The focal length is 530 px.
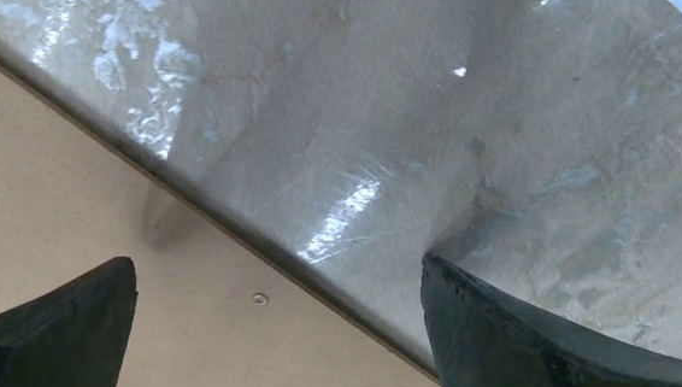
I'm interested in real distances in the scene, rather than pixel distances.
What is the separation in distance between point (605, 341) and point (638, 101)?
6.1cm

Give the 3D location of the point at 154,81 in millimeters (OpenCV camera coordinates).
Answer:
(-48, -28, 128)

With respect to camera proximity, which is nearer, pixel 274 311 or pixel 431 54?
pixel 431 54

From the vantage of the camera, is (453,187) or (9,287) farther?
(9,287)

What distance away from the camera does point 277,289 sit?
16.5 centimetres

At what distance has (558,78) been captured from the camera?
0.403 feet

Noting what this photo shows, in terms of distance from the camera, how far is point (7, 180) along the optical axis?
0.483 ft

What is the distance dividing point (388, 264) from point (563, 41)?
0.245ft

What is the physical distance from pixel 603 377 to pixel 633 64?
3.09 inches

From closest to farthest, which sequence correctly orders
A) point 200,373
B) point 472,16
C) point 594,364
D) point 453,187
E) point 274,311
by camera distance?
1. point 594,364
2. point 472,16
3. point 453,187
4. point 274,311
5. point 200,373

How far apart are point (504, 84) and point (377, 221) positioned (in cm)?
4.9

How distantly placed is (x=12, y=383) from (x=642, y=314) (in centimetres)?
16.1

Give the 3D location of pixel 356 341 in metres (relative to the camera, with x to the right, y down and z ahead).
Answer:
(0.004, 0.049, 0.175)

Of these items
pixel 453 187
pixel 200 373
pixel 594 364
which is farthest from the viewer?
pixel 200 373

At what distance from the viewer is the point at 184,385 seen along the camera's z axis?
0.650 ft

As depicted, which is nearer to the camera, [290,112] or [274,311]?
[290,112]

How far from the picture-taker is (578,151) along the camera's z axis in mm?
133

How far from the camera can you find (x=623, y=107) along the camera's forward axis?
126 mm

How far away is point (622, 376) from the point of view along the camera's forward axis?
2.64 inches

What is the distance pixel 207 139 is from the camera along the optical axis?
137 mm

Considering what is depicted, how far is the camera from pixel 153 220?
153mm

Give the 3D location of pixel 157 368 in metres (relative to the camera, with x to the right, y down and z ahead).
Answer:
(-0.070, 0.067, 0.194)
